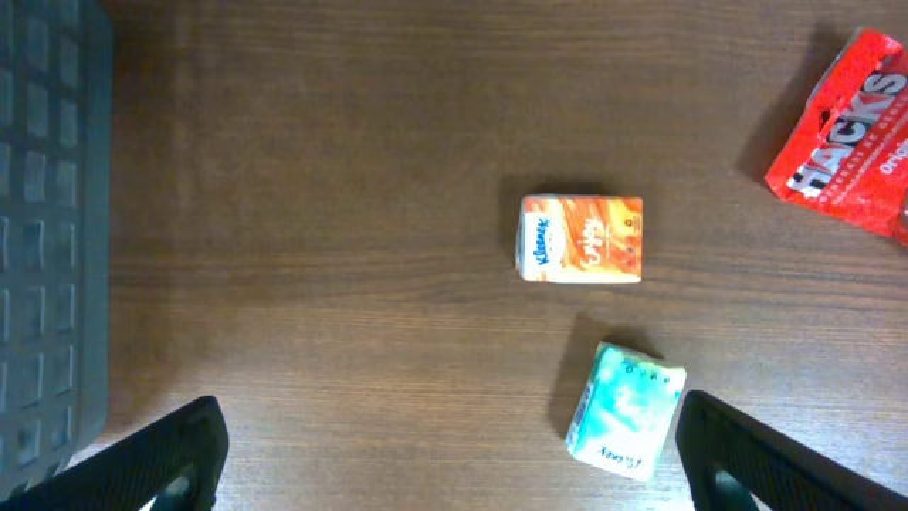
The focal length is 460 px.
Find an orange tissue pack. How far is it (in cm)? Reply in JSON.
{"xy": [582, 229], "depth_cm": 29.0}
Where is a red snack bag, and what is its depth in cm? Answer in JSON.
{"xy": [837, 175], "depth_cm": 29.1}
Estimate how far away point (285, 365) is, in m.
0.317
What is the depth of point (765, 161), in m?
0.314
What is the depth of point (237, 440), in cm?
31.7
